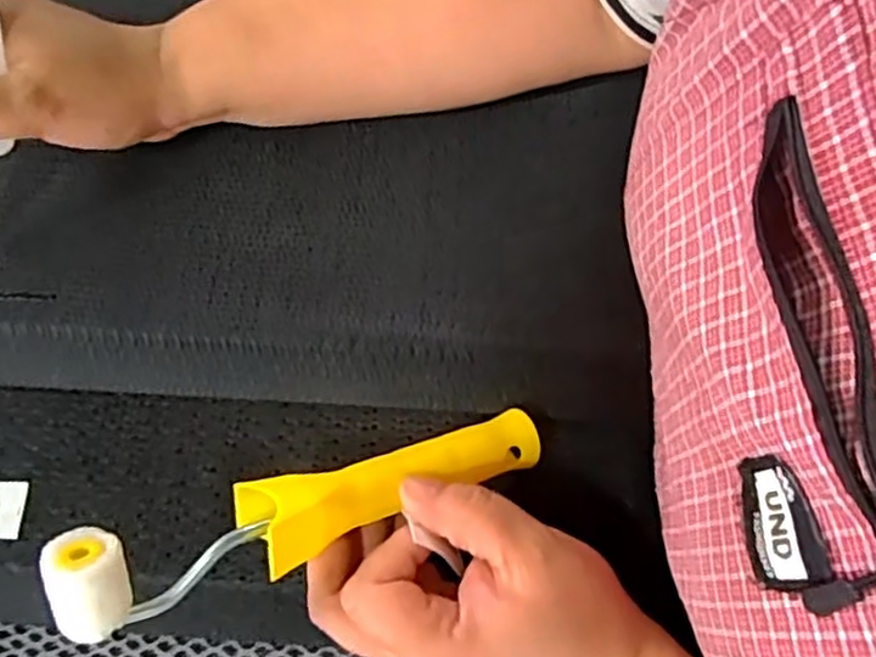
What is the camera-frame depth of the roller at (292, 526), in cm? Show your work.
Opposite edges: (45, 600), (539, 433)
Physical size across the line of sight ≈ 20.4 cm
Size in the image = √((539 - 45)² + (600 - 433)²) = 521 px
Focal length ≈ 800 px
Distance from the camera = focal length × physical size / size in the image = 800 × 20.4 / 521 = 31.3 cm
